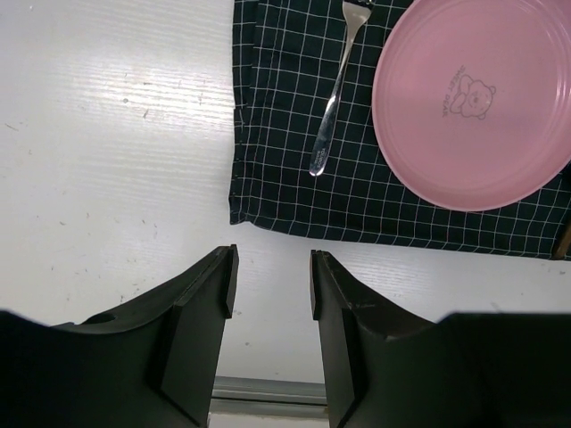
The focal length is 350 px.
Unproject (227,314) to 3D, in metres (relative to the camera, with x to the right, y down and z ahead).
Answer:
(-0.024, 0.039, 0.141)

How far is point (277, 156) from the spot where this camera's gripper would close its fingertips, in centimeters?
18.1

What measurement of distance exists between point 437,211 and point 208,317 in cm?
28.9

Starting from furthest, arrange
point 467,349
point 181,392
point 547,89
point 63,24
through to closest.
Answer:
point 547,89 > point 63,24 > point 181,392 > point 467,349

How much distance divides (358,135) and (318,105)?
4.4cm

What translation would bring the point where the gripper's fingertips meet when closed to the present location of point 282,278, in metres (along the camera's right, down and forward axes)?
(0.003, 0.046, 0.208)

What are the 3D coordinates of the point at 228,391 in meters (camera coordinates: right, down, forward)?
(-0.064, 0.197, 0.394)

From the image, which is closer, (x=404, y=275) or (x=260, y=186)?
(x=260, y=186)

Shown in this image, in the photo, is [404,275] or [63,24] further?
[404,275]

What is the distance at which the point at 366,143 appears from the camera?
0.316m

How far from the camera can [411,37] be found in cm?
28.9

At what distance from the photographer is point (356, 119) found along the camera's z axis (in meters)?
0.309

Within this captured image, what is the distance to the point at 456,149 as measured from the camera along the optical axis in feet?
1.056

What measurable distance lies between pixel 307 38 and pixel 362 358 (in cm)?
28.6

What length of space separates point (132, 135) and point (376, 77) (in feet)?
0.705

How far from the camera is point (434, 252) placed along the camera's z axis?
1.178ft

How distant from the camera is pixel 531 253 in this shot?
1.158 feet

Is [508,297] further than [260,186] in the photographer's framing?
Yes

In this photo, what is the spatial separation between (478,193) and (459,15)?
0.154 m

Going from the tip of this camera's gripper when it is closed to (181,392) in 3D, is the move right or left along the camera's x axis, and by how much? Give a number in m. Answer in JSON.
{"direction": "left", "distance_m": 0.019}

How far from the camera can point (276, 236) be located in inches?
13.54

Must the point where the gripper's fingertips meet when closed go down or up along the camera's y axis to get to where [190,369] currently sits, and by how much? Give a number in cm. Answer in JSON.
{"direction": "down", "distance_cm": 2.4}

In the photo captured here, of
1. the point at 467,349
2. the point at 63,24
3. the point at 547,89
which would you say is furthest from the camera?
the point at 547,89

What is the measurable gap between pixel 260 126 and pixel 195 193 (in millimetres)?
87

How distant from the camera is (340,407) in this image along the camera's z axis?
83mm

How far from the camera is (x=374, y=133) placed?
31.3cm

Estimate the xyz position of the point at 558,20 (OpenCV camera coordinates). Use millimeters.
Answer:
(226, -163, 289)
